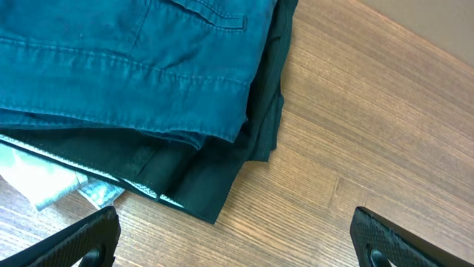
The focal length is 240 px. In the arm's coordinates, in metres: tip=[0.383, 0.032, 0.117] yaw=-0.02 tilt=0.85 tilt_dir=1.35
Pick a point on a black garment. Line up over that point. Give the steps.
Black garment: at (157, 167)
Spot straight below the gripper: (209, 222)
Gap right in the picture: about -0.038 m
Gap up in the picture: about 0.033 m
Picture right, in the arm's axes = (cos(yaw), sin(yaw)) = (cos(-0.02), sin(-0.02)) = (1.000, -0.020)
Picture up, in the arm's axes = (-sin(yaw), cos(yaw)) = (0.020, 1.000)
Move = gap right * picture right + gap up * picture up = -0.038 * (1.000, -0.020) + 0.033 * (0.020, 1.000) = (-0.037, 0.034) m
Target = tip + move = (0.383, 0.032) + (-0.037, 0.034) = (0.346, 0.066) m
Distance to move = sqrt((-0.037)^2 + 0.034^2) = 0.050 m
Already lined up (within 0.02 m)? 0.050 >= 0.02, so no
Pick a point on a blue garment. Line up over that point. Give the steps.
Blue garment: at (142, 65)
Spot straight below the gripper: (209, 222)
Gap right in the picture: about -0.052 m
Gap up in the picture: about 0.089 m
Picture right, in the arm's axes = (cos(yaw), sin(yaw)) = (cos(-0.02), sin(-0.02)) = (1.000, -0.020)
Picture up, in the arm's axes = (-sin(yaw), cos(yaw)) = (0.020, 1.000)
Move = gap right * picture right + gap up * picture up = -0.052 * (1.000, -0.020) + 0.089 * (0.020, 1.000) = (-0.050, 0.090) m
Target = tip + move = (0.383, 0.032) + (-0.050, 0.090) = (0.333, 0.122) m
Distance to move = sqrt((-0.050)^2 + 0.090^2) = 0.103 m
Already lined up (within 0.02 m)? 0.103 >= 0.02, so no
